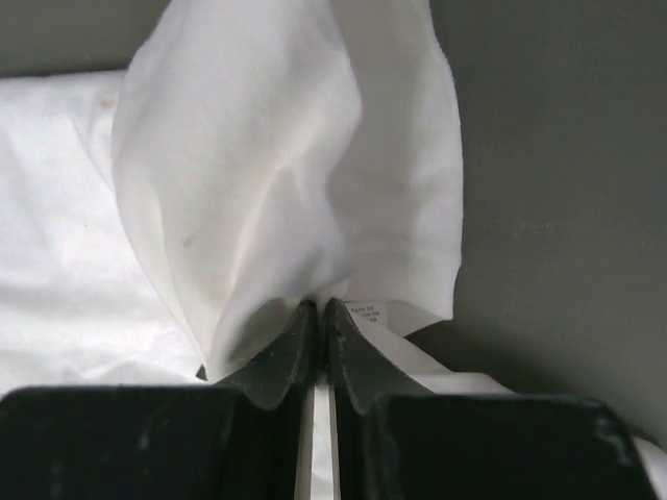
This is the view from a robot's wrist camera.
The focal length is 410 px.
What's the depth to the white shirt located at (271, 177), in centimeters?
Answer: 13.4 cm, roughly.
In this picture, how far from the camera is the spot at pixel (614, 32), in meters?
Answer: Looks like 0.122 m.
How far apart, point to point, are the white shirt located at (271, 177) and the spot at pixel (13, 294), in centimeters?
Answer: ~19.0 cm
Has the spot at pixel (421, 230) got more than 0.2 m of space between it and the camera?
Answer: no
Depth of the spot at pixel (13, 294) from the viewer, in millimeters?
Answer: Estimated at 226 mm.
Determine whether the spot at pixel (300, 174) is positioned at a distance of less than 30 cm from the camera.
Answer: yes
